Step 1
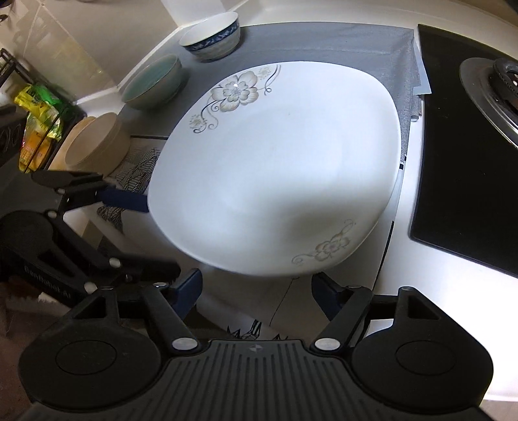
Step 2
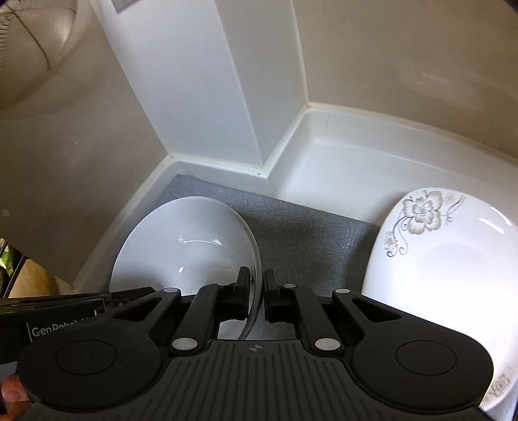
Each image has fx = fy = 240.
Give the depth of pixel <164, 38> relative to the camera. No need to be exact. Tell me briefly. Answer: About 166 millimeters from the camera.
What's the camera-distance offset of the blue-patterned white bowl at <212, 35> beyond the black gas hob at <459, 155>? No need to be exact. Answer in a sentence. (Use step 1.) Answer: The gap is 149 millimeters.
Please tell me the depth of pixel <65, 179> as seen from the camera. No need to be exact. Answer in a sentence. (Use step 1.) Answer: I'd say 169 millimeters.
